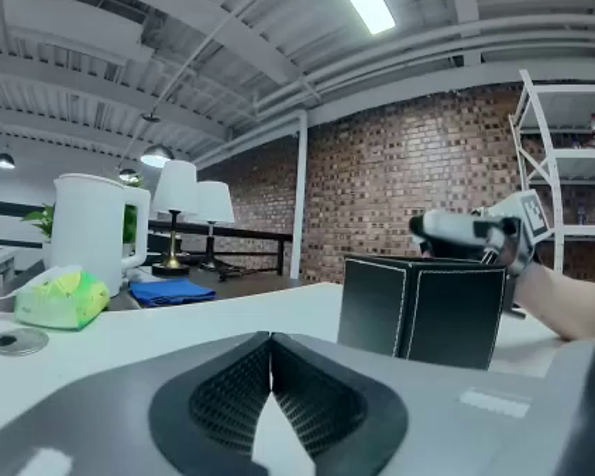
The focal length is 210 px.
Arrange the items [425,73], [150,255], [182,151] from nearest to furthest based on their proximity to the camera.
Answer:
[150,255]
[425,73]
[182,151]

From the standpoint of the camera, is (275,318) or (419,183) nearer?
(275,318)

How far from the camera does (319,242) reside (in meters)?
2.71

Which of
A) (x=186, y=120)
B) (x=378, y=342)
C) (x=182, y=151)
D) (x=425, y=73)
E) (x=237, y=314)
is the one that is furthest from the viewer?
(x=182, y=151)

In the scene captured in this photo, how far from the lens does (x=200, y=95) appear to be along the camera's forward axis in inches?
108.28

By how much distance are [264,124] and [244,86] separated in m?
0.67

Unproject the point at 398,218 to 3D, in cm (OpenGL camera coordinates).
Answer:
(110.3, 19.9, -225.1)

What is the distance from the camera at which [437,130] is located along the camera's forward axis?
6.648 ft

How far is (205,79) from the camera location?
214.1 cm

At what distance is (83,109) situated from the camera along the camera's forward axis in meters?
2.41

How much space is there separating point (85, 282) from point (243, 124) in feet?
13.95

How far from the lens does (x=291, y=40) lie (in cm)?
183.2

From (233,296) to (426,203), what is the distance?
2271 millimetres

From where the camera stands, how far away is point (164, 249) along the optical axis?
3.587 feet

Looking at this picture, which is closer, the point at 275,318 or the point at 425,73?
the point at 275,318

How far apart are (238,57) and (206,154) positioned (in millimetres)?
2382

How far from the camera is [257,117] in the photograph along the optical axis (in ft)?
9.36

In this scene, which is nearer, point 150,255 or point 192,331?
point 192,331

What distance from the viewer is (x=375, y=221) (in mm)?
2378

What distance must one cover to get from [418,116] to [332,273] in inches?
84.24

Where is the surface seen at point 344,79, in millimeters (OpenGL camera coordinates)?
(583, 1783, -2066)

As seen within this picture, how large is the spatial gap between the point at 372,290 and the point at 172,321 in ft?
0.92

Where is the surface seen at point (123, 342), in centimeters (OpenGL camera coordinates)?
(-19.6, -12.6, -18.5)
